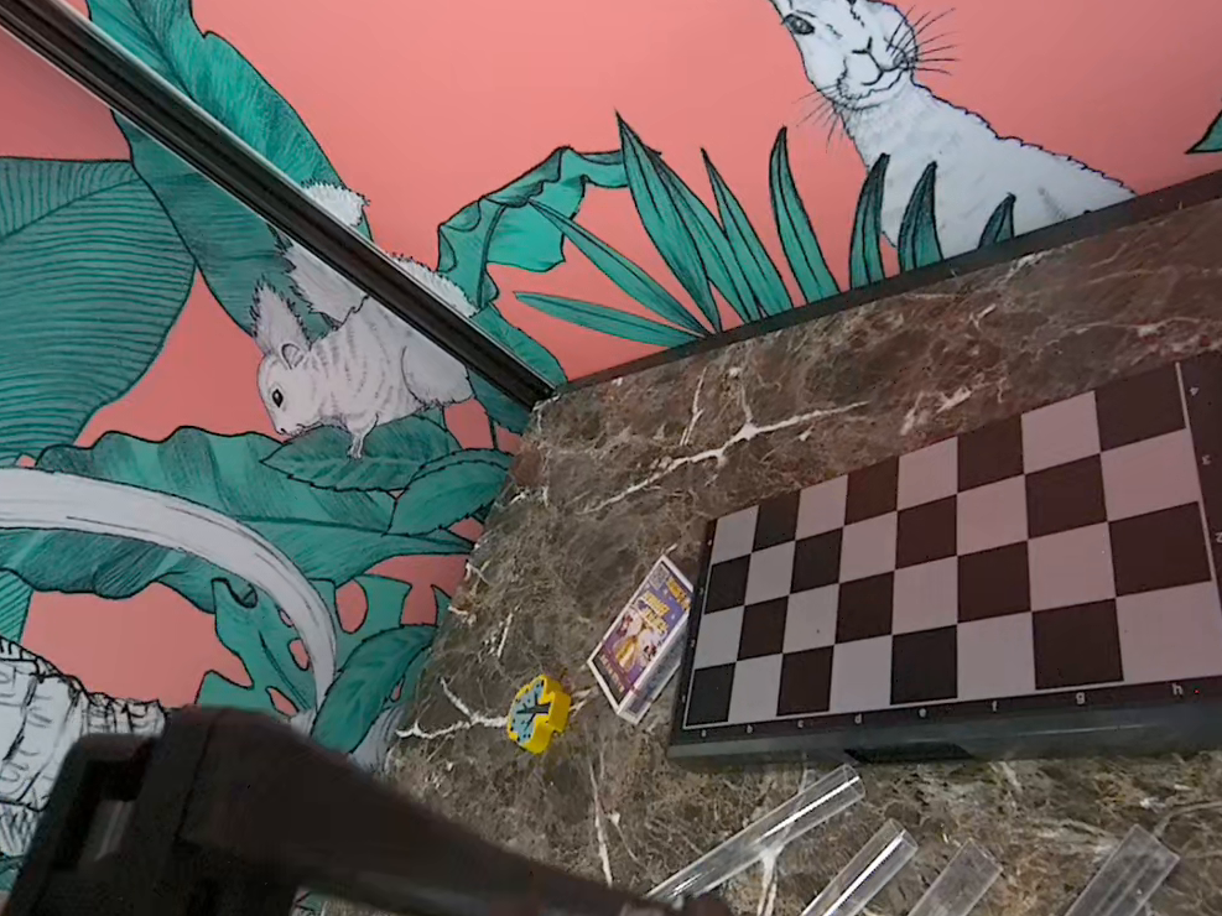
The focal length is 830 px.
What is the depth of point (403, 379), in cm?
87.8
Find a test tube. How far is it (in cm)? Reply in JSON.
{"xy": [967, 877], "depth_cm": 33.7}
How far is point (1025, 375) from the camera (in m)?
0.437
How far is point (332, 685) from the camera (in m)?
0.808
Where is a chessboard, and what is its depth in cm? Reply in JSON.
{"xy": [1008, 593], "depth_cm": 35.3}
